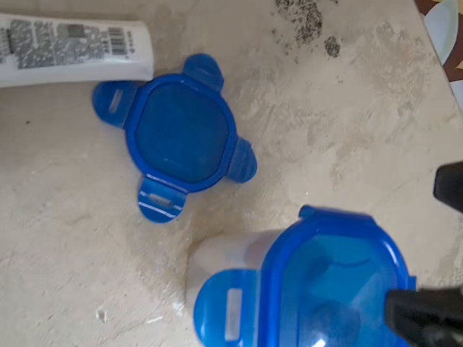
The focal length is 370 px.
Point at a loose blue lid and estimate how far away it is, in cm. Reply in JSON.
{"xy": [178, 136], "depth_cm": 27.7}
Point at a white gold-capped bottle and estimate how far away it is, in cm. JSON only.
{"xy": [43, 49], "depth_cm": 22.5}
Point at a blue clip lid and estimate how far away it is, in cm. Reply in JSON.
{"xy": [330, 304], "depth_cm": 15.7}
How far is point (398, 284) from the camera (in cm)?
17.0
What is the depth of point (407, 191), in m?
0.388
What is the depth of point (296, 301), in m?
0.151
